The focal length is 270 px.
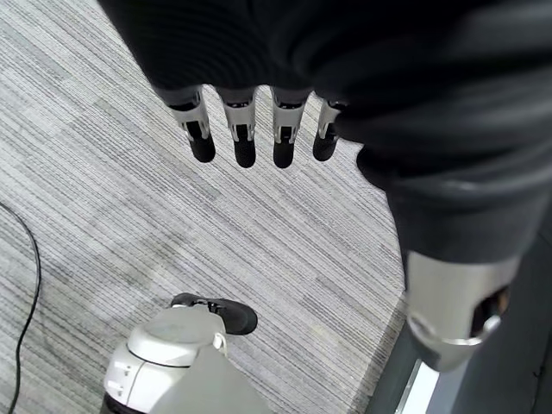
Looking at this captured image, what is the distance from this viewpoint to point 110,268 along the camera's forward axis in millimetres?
540

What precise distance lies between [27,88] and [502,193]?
2.636ft

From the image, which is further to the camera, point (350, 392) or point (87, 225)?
point (350, 392)

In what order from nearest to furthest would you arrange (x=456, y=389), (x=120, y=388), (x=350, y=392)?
(x=120, y=388)
(x=456, y=389)
(x=350, y=392)

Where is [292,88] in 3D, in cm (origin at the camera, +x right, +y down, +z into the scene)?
(0.3, -4.2, 8.5)

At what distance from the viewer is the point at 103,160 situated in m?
0.567

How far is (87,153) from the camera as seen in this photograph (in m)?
0.562

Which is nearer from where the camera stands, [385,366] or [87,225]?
[87,225]

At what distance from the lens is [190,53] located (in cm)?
7.1

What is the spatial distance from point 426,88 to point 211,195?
60.8cm

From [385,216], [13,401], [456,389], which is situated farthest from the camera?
[385,216]

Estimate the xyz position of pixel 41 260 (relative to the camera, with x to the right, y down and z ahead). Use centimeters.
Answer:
(-45.6, 7.4, 50.8)

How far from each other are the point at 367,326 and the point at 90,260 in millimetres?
639

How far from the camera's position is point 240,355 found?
582 mm

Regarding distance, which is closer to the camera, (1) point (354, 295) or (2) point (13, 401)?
(2) point (13, 401)

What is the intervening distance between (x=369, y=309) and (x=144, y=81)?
0.771 metres

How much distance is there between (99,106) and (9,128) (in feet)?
0.561

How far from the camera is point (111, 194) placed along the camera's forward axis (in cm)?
56.2

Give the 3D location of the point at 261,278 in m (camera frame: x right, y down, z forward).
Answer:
(-0.047, 0.130, 0.622)

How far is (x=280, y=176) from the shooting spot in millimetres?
677

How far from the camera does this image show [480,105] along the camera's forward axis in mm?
39

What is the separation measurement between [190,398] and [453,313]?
18.2 cm

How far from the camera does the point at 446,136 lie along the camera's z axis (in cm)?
4.2
